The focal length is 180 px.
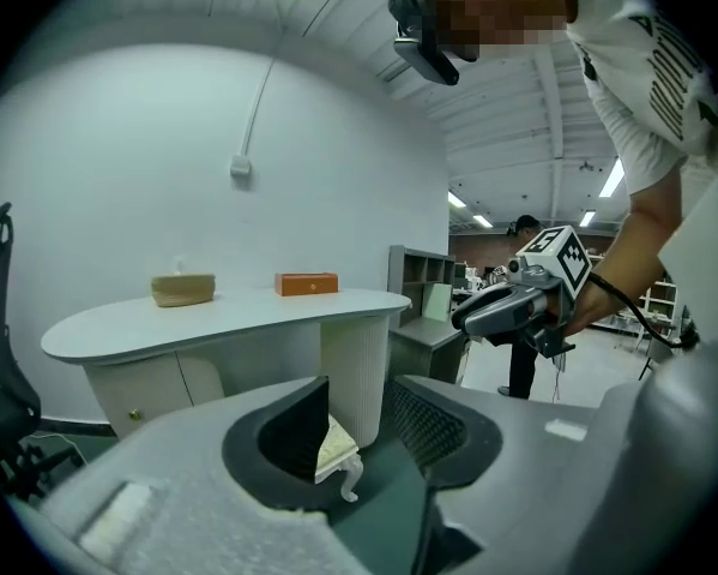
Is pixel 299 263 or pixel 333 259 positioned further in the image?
pixel 333 259

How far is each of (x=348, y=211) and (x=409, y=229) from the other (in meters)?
0.624

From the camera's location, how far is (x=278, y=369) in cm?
91.6

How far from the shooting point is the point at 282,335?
36.10 inches

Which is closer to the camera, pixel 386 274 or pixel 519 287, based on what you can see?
pixel 519 287

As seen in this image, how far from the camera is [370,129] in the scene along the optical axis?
3.581 feet

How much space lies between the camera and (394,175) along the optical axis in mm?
1290

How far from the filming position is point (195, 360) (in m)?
0.340

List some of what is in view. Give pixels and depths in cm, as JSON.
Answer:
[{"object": "white table", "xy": [237, 315], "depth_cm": 40.3}]

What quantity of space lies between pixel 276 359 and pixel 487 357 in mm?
2650

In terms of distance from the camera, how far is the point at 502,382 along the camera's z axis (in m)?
1.541

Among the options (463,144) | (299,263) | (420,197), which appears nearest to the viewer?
(299,263)

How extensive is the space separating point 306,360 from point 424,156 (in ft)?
6.779

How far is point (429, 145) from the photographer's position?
1556 millimetres

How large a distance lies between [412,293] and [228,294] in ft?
4.548

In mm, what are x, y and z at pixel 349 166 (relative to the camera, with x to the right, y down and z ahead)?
(-61, -782, 1036)

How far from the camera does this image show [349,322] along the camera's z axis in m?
0.615

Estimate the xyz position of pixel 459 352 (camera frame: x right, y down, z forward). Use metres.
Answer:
(0.944, 0.603, 1.497)
